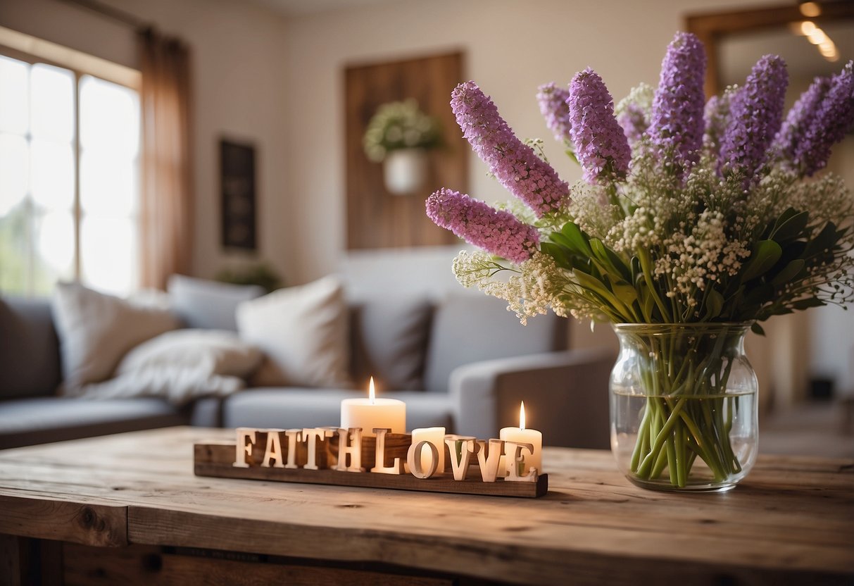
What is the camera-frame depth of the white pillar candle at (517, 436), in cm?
118.5
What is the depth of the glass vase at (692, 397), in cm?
111.9
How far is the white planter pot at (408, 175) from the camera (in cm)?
481.2
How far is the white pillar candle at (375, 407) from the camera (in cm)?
127.0
